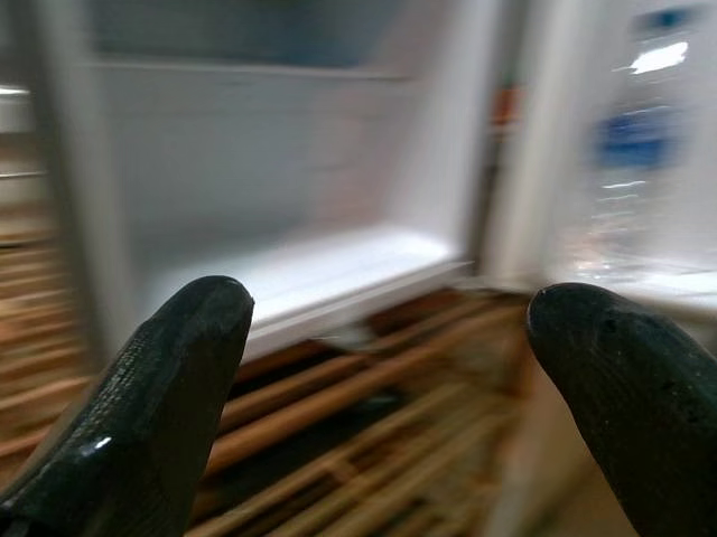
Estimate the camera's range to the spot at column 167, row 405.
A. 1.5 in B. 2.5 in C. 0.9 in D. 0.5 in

B

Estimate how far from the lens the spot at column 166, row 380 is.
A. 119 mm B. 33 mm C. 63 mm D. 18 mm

C

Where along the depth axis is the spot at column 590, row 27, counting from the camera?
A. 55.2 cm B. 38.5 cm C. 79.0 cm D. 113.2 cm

B

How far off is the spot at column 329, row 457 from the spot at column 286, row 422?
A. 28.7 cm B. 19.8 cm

B

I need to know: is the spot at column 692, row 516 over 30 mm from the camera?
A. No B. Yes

B

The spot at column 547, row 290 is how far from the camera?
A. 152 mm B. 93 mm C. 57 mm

B

